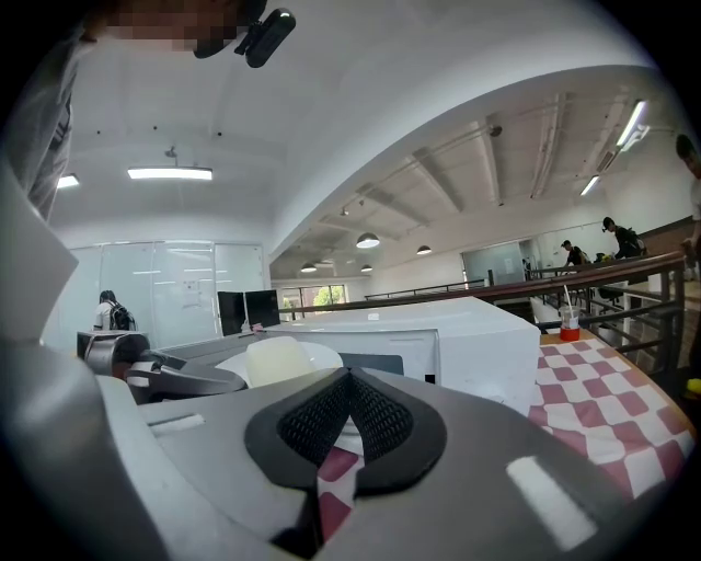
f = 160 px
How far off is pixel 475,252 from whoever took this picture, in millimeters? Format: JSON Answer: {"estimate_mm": 4213}
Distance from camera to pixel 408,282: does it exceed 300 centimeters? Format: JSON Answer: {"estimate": true}
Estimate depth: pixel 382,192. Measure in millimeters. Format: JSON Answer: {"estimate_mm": 3561}
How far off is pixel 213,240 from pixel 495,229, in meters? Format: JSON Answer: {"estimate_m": 6.790}
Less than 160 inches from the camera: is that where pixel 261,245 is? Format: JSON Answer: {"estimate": true}
